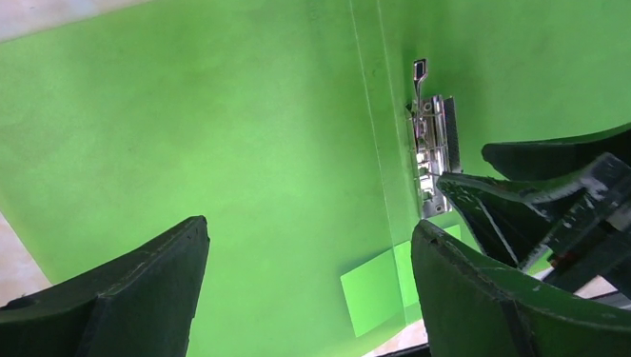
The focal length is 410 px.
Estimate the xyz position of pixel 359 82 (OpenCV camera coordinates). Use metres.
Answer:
(0.029, -0.065, 0.277)

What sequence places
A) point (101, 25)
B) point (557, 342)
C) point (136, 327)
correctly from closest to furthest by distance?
point (557, 342) < point (136, 327) < point (101, 25)

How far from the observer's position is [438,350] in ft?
0.387

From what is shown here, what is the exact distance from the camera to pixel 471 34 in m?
0.289

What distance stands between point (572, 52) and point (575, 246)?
0.645 feet

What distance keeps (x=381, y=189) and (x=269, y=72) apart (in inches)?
4.87

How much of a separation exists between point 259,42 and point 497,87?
0.604ft

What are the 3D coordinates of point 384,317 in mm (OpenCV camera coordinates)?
(62, 125, 371)

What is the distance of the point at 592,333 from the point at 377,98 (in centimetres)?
24.3

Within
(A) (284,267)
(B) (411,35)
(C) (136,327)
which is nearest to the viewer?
(C) (136,327)

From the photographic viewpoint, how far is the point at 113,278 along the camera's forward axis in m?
0.089

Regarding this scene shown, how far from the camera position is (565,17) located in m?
0.308

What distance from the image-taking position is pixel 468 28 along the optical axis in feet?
0.939

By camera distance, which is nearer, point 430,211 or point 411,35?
point 411,35

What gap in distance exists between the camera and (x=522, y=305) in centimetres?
7.5

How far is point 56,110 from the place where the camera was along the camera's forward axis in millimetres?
225

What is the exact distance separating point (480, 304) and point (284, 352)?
293 millimetres

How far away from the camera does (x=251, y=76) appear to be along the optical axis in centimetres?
25.3

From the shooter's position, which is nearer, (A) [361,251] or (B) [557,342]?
(B) [557,342]

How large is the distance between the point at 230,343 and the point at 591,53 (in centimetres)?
36.9

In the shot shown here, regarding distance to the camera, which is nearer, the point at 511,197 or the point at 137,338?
the point at 137,338

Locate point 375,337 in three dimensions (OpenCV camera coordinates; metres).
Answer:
(0.054, 0.145, 0.377)

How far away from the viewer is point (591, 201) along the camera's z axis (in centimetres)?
17.6
